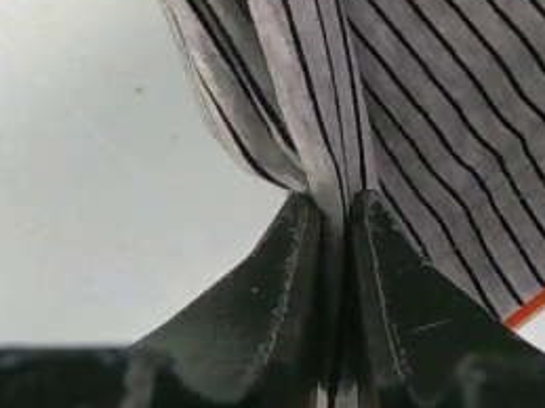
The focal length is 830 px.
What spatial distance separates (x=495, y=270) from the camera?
16.1 centimetres

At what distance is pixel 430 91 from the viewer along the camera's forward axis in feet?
0.479

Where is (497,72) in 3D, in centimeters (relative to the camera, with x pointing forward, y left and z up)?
(14.2, -4.0, 2.4)

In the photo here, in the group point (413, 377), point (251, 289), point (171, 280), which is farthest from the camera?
point (171, 280)

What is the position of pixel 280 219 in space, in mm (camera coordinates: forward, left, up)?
(125, -1, -2)

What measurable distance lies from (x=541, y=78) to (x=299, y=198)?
48 millimetres

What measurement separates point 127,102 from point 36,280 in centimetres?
6.9

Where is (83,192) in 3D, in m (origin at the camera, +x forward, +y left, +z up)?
(0.226, 0.050, 0.004)

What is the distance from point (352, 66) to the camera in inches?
5.62

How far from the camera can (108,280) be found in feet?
0.786

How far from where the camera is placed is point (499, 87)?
143mm

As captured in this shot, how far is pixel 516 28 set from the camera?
0.138 m

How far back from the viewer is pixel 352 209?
13.5cm

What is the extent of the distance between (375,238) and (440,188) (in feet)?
0.144

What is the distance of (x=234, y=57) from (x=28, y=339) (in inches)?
5.88

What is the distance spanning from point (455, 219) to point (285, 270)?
0.063 metres

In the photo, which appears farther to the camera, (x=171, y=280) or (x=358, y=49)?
(x=171, y=280)

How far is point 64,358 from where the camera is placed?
3.7 centimetres

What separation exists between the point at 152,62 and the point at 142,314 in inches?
3.07

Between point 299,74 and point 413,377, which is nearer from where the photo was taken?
point 413,377

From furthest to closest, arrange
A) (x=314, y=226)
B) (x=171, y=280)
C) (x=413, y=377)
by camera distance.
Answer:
(x=171, y=280) > (x=314, y=226) > (x=413, y=377)

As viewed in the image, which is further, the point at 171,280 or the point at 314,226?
the point at 171,280

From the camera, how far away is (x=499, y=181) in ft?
0.497
